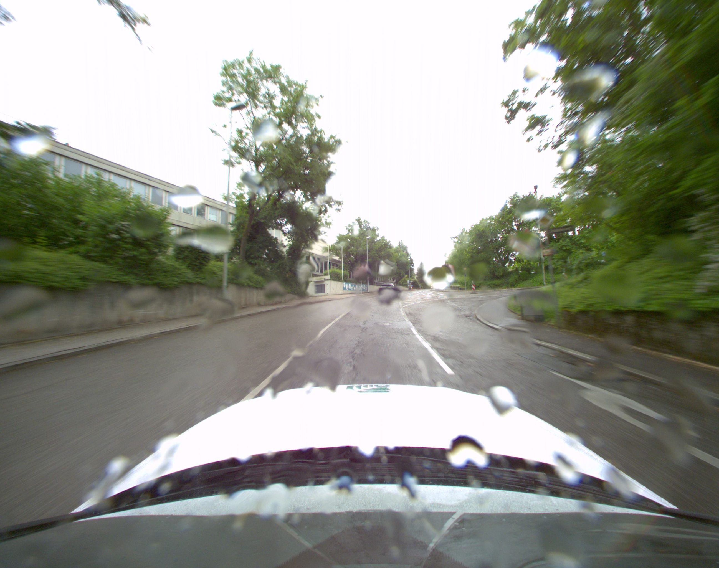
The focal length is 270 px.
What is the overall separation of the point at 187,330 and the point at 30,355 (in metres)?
3.86

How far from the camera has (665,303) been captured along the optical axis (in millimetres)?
5350

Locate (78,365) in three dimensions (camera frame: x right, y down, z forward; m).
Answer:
(-5.47, 1.56, 5.13)

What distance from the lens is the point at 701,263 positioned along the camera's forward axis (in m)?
6.19

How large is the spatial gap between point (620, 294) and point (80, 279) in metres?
14.5

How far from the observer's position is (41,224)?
13.2m

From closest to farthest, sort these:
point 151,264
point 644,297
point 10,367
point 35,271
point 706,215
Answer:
point 10,367, point 644,297, point 706,215, point 35,271, point 151,264

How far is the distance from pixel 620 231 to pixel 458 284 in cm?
3898

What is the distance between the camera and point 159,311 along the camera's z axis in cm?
1072

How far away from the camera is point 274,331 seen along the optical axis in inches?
353

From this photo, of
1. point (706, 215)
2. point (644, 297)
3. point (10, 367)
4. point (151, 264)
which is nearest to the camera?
point (10, 367)

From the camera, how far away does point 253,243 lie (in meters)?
23.0

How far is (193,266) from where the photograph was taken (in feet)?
43.0

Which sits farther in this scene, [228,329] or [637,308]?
[228,329]

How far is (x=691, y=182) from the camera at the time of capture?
4679 millimetres

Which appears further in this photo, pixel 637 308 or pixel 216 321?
pixel 216 321

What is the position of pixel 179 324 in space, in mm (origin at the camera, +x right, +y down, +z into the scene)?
(-6674, 1501, 9726)

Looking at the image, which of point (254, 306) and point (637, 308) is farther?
point (254, 306)

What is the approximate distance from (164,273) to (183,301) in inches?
55.6

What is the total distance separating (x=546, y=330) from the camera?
839cm

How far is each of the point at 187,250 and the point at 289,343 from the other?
9144mm

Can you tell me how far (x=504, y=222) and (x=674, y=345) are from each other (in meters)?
39.8

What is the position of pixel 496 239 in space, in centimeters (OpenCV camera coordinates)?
(1938, -619, 3938)
